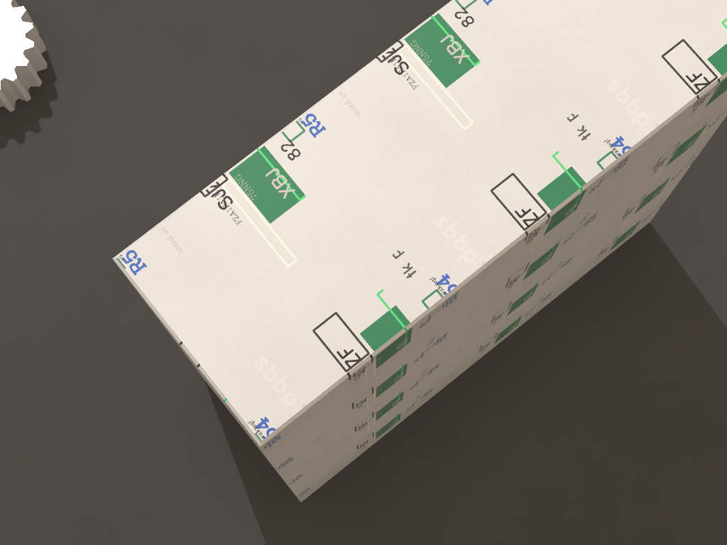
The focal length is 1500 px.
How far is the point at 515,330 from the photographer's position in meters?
0.554

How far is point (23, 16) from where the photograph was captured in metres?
0.561

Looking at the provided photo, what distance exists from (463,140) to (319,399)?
7.2cm

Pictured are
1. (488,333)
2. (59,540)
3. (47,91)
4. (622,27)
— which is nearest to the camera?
(622,27)

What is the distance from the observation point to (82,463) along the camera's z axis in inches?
21.52

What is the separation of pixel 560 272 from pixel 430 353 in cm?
8.1

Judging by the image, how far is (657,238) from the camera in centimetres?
56.3

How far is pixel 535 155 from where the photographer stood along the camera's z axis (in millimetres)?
364

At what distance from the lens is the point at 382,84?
368 millimetres

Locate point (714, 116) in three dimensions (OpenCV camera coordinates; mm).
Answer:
(98, -44, 421)

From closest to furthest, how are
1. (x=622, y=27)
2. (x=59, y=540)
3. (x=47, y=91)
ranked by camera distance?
(x=622, y=27) < (x=59, y=540) < (x=47, y=91)

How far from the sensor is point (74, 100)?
577mm

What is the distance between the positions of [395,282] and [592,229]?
4.37 inches

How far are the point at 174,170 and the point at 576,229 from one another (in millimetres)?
201

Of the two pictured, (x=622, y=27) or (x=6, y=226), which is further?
(x=6, y=226)

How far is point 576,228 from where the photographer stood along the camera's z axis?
418 millimetres

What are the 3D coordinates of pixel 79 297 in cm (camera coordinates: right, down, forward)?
(-10.6, 0.9, 56.0)

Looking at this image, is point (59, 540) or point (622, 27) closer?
point (622, 27)

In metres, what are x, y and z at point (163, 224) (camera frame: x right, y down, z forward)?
(-0.048, -0.012, 0.361)

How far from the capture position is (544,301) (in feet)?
1.768

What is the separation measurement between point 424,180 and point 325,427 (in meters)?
0.081

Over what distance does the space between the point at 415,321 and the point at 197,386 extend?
0.212 meters

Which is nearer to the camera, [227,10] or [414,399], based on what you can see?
[414,399]
